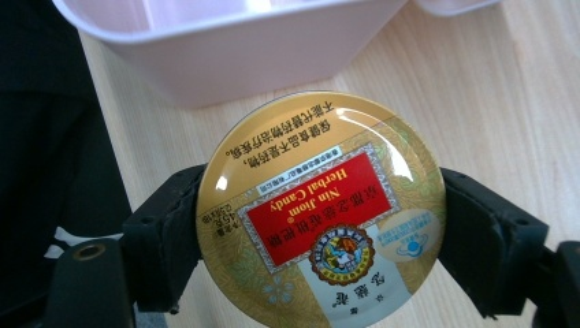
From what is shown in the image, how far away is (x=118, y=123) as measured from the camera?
22.5 cm

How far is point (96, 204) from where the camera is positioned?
0.950 feet

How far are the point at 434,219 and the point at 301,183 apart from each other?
0.04 m

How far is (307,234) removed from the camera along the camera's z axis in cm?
7.9

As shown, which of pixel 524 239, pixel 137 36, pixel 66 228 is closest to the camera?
pixel 524 239

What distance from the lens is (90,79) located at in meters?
0.27

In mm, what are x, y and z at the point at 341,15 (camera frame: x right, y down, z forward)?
(23, -66, 132)

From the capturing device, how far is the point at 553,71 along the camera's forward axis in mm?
278

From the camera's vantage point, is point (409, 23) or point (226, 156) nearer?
point (226, 156)

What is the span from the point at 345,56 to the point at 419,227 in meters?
0.15

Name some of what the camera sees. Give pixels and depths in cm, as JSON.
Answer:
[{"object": "round candy tin", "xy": [322, 211], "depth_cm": 7.8}]

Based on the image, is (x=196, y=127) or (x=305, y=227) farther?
(x=196, y=127)

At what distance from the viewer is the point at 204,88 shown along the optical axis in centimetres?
18.4

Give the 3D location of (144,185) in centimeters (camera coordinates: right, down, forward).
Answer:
(-11.0, 1.6, 22.4)

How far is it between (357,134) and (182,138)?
0.602ft

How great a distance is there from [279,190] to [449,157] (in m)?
0.23

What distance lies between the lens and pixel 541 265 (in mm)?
64

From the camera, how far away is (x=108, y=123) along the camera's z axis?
0.735ft
